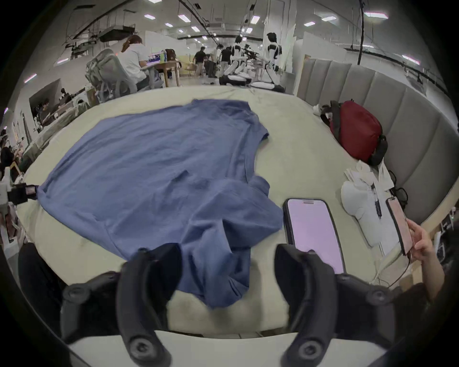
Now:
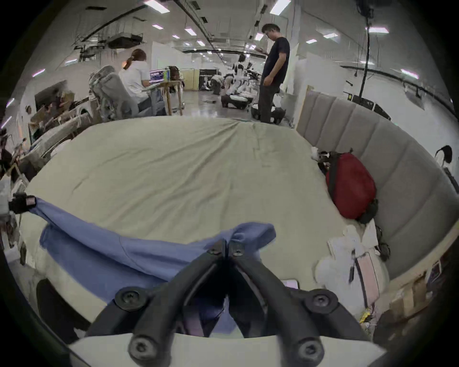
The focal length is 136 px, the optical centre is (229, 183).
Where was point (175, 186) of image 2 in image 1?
[174, 124]
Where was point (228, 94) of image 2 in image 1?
[225, 75]
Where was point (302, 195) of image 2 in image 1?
[308, 135]
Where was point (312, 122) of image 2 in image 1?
[312, 86]
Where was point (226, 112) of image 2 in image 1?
hidden
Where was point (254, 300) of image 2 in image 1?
on the gripper
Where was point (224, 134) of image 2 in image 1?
[224, 94]
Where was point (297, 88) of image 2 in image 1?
[296, 66]
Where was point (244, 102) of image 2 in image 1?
[243, 81]
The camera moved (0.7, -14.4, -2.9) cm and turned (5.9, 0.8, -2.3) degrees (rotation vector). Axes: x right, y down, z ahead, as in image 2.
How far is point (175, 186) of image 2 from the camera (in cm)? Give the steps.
Same point in image 1: (174, 124)
Lens distortion: too large to triangulate
Estimated depth ~ 37.8 cm
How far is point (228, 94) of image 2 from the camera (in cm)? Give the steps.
Same point in image 1: (225, 75)
Lens distortion: too large to triangulate
Estimated depth ~ 311.0 cm
